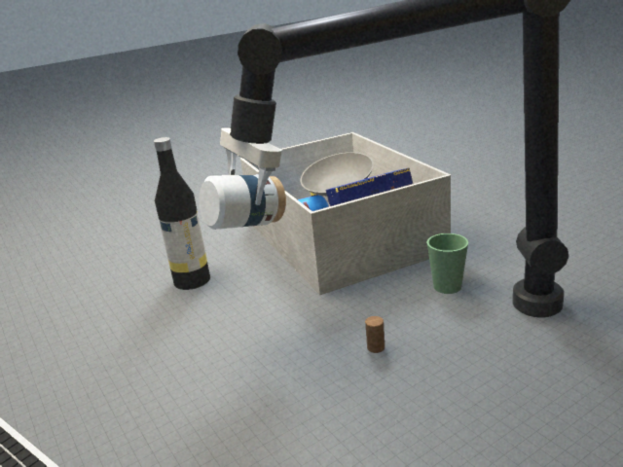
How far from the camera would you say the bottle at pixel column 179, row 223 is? 1109 mm
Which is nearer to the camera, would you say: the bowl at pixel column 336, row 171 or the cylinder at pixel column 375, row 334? the cylinder
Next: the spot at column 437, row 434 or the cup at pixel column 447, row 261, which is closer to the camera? the spot at column 437, row 434
